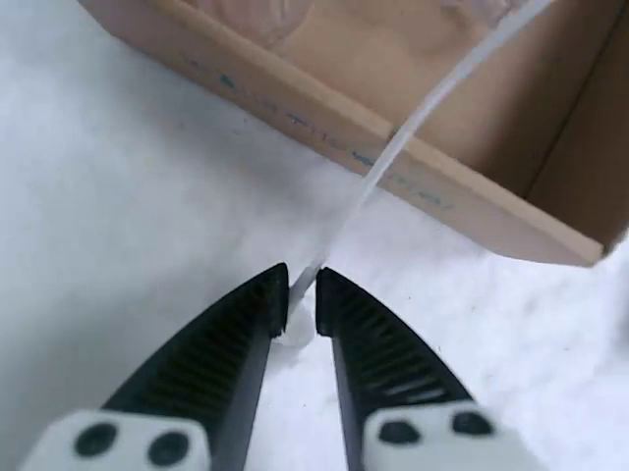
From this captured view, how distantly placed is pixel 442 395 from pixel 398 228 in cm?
8.4

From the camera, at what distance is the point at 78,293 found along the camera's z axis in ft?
0.505

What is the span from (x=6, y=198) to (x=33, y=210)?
0.011 m

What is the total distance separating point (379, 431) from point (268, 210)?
9.9cm

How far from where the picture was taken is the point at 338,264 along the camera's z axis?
0.161m

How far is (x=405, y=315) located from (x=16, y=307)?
0.136 metres

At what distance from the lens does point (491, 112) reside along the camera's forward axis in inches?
6.34

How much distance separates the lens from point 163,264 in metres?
0.156

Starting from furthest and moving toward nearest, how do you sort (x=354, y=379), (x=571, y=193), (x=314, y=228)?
1. (x=314, y=228)
2. (x=571, y=193)
3. (x=354, y=379)

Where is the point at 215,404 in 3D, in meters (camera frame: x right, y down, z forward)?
(-0.021, 0.032, 0.085)

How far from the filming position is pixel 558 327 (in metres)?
0.164

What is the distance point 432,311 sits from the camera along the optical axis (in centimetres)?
16.3

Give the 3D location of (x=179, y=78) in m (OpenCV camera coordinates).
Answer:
(-0.052, -0.056, 0.158)

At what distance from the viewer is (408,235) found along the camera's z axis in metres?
0.163

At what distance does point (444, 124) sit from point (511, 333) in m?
0.080

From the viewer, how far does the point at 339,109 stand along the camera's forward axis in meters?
0.105

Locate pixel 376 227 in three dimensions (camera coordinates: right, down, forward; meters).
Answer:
(0.019, -0.003, 0.162)

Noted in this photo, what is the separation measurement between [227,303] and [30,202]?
0.091 meters

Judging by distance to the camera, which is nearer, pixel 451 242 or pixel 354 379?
pixel 354 379

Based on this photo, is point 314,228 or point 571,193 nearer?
point 571,193

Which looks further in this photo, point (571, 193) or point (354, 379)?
point (571, 193)

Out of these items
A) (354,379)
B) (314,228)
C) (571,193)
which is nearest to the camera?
(354,379)

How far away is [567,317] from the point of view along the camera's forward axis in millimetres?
165
